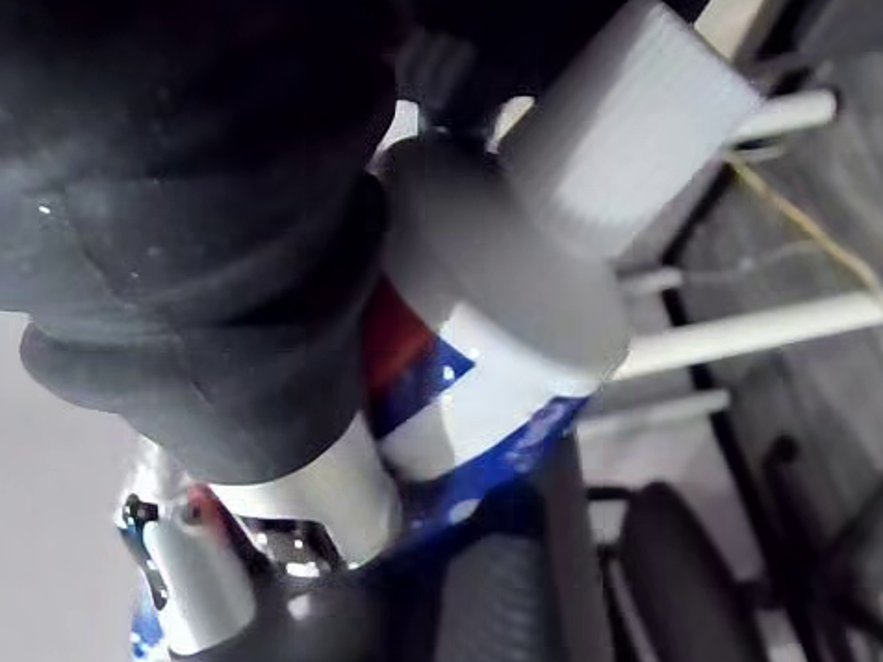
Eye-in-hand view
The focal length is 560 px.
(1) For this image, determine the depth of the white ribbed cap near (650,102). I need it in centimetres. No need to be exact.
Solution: 8 cm
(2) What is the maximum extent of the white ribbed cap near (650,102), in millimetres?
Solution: 39 mm
